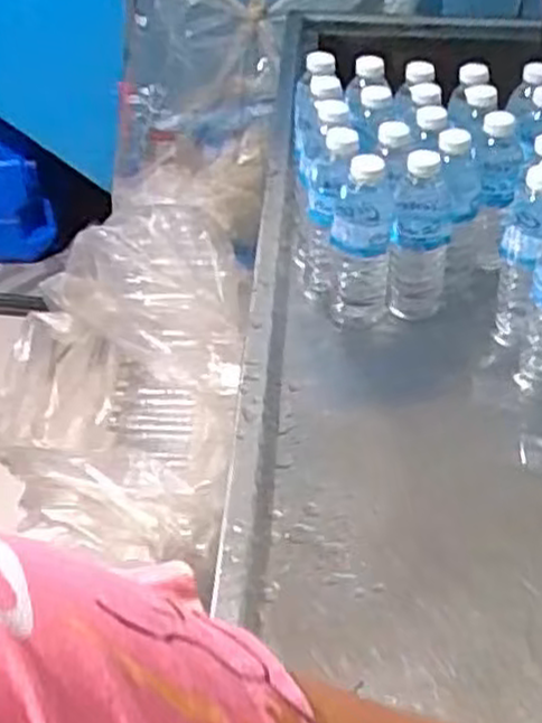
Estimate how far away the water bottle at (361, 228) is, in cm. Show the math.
Opposite edges: (368, 153), (353, 325)
True size ≈ 17.0 cm
Size in pixels = √((368 - 353)² + (325 - 153)²) = 173 px
Focal length ≈ 860 px
Depth = focal length × true size / size in pixels = 860 × 17.0 / 173 = 84.5 cm
